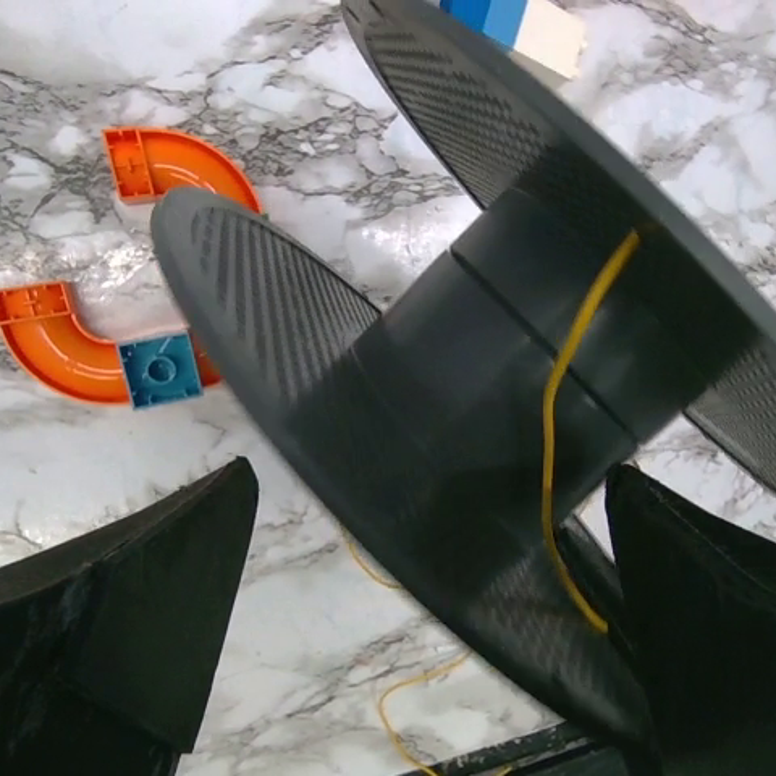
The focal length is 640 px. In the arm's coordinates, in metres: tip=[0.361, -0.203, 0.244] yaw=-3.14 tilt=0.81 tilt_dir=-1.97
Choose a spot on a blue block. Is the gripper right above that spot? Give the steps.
Blue block: at (159, 364)
Going straight down, the gripper lands at: (430, 475)
Error right in the picture ≈ -0.067 m
Error up in the picture ≈ 0.012 m
Picture right, in the arm's axes = (cos(yaw), sin(yaw)) = (cos(-3.14), sin(-3.14)) = (-1.000, -0.002)
Picture up, in the arm's axes = (-sin(yaw), cos(yaw)) = (0.002, -1.000)
Move = error right * picture right + error up * picture up = -0.067 * (-1.000, -0.002) + 0.012 * (0.002, -1.000) = (0.067, -0.012) m
Target = tip + move = (0.361, -0.203) + (0.067, -0.012) = (0.428, -0.215) m
Distance to move = sqrt(0.067^2 + (-0.012)^2) = 0.068 m
Lined up (within 0.02 m)? 0.068 >= 0.02, so no
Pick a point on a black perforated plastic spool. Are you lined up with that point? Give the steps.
Black perforated plastic spool: at (534, 154)
Going straight down, the gripper lands at: (430, 475)
Error right in the picture ≈ 0.010 m
Error up in the picture ≈ 0.067 m
Picture right, in the arm's axes = (cos(yaw), sin(yaw)) = (cos(-3.14), sin(-3.14)) = (-1.000, -0.002)
Picture up, in the arm's axes = (-sin(yaw), cos(yaw)) = (0.002, -1.000)
Move = error right * picture right + error up * picture up = 0.010 * (-1.000, -0.002) + 0.067 * (0.002, -1.000) = (-0.010, -0.067) m
Target = tip + move = (0.361, -0.203) + (-0.010, -0.067) = (0.351, -0.270) m
Distance to move = sqrt((-0.010)^2 + (-0.067)^2) = 0.068 m
Lined up (within 0.02 m)? 0.068 >= 0.02, so no
